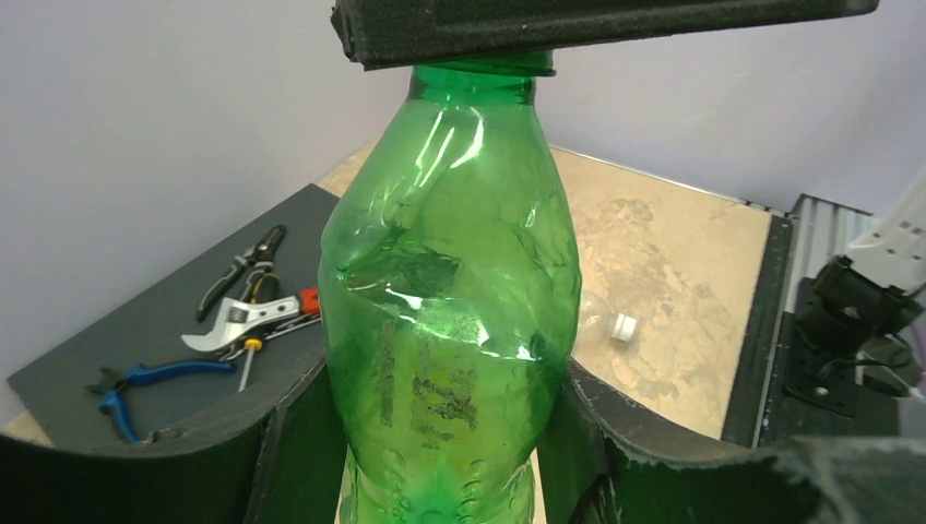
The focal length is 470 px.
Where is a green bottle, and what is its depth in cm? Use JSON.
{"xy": [451, 277], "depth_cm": 9.2}
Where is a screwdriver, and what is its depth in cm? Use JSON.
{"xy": [264, 294], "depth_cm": 57.1}
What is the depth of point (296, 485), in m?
0.084
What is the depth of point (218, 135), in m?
0.639
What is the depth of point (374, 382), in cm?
9.9
